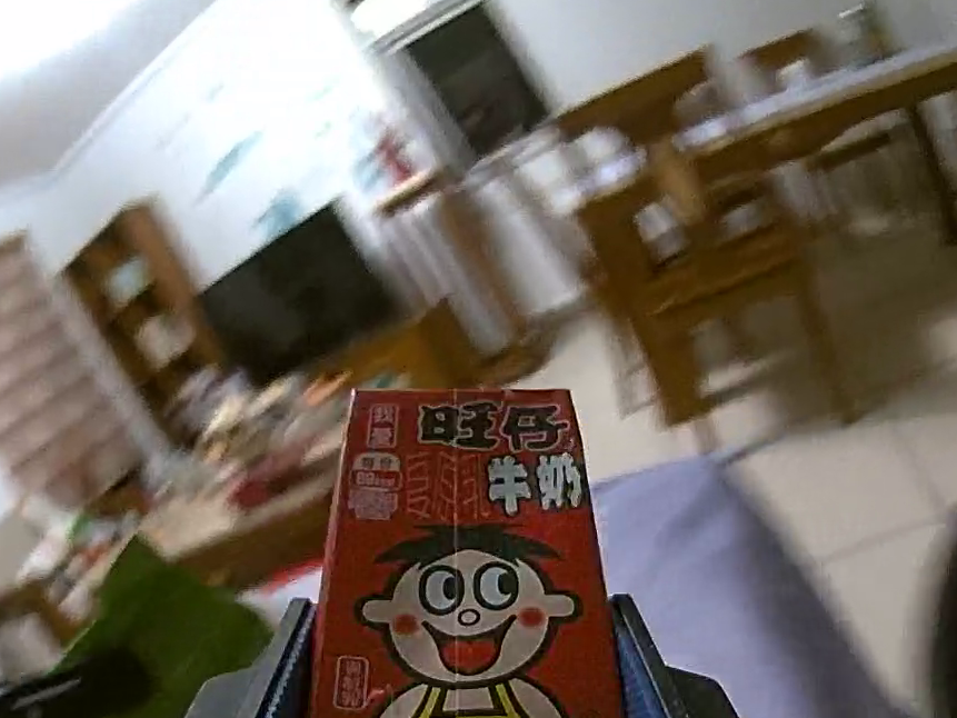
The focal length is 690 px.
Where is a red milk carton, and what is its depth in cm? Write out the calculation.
Position in the image: (466, 589)
Edges: (318, 606), (610, 606)
Apparent size = 610 − 318 = 292 px
Physical size ≈ 4.7 cm
Depth = focal length × physical size ÷ apparent size = 690 × 4.7 ÷ 292 = 11.1 cm
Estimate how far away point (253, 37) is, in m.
3.377
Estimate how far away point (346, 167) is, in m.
3.656
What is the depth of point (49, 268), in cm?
400.5
